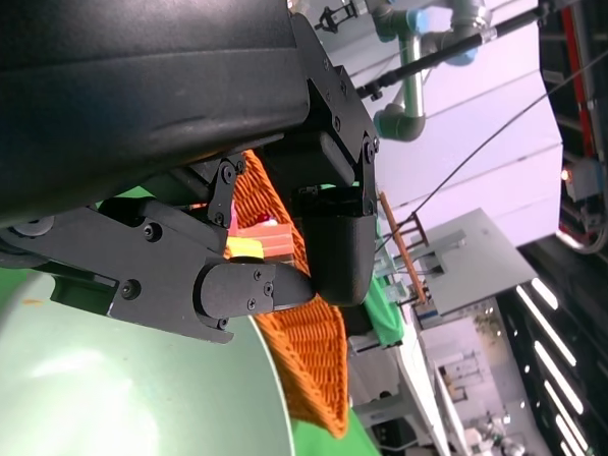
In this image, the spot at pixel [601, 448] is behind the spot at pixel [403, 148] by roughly 2.18 meters.
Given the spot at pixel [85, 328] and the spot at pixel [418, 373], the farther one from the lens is the spot at pixel [418, 373].
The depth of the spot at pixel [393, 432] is 1.88 meters.
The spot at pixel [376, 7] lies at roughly 1.24 meters from the camera.
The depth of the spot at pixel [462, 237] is 1.47 meters.
